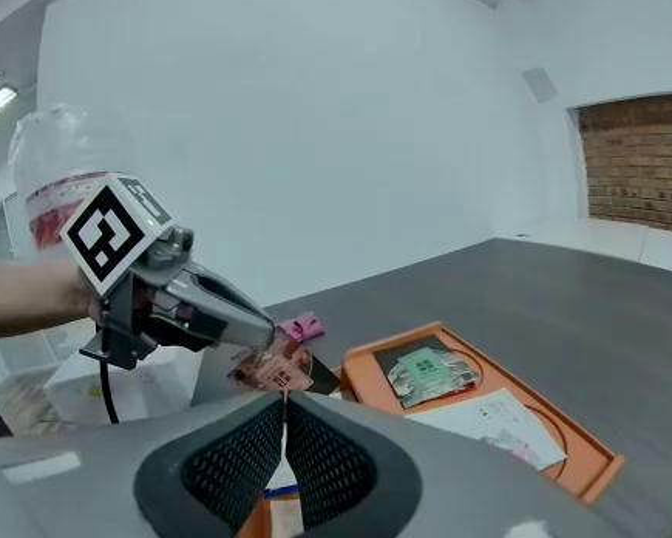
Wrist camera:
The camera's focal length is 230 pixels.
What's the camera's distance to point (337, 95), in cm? approximately 63.0 cm
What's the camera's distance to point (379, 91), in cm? approximately 67.5 cm
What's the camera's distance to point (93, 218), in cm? approximately 10.8 cm
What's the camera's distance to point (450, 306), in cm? approximately 48.7 cm
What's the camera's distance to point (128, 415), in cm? approximately 25.7 cm
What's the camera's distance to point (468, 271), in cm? approximately 66.0 cm
